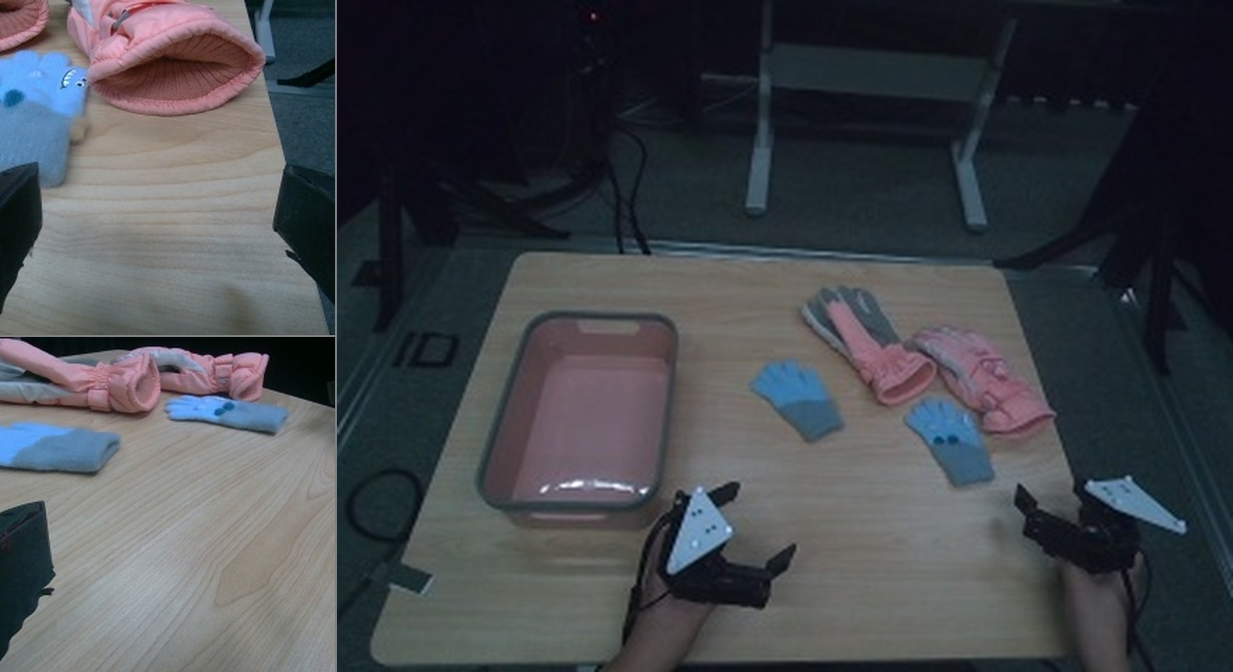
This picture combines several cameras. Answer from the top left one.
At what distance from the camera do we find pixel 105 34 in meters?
0.181

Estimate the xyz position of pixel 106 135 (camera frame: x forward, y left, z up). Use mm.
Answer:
(172, 35, 18)

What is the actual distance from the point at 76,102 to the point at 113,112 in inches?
0.93

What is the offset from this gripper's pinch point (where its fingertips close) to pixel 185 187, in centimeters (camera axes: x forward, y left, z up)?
(3.8, -1.4, -0.3)

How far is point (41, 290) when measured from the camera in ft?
0.372

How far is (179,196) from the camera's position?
0.147 metres

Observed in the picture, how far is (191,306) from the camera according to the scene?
0.376 feet

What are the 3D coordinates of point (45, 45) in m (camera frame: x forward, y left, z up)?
(0.241, 0.102, 0.102)

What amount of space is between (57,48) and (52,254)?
182 millimetres

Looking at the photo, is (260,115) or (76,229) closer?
(76,229)

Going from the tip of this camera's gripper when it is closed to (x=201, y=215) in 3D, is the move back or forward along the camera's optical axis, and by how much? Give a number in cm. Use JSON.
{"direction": "forward", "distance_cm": 2.9}

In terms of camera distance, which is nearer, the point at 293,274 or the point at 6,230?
the point at 6,230

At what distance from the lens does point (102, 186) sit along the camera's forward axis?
0.487ft

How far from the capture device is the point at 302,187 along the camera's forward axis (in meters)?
0.086

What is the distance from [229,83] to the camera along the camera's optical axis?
0.189 meters

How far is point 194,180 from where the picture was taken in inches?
6.08

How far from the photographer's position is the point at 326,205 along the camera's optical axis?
0.255 ft

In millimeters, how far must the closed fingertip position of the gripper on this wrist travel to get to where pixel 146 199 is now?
34

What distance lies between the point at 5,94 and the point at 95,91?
0.057 metres

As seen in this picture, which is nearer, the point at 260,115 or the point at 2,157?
the point at 2,157

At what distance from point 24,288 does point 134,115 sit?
11.3cm

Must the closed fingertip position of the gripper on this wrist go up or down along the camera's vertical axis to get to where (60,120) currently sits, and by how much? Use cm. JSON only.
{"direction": "up", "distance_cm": 3.2}

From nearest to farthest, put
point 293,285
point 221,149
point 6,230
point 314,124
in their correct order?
point 6,230, point 293,285, point 221,149, point 314,124

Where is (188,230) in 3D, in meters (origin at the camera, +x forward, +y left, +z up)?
(0.135, -0.009, -0.028)

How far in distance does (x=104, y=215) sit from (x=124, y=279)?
3.2 centimetres

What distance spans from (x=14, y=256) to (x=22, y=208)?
0.012 m

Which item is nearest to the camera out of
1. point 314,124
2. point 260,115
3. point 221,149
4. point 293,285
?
point 293,285
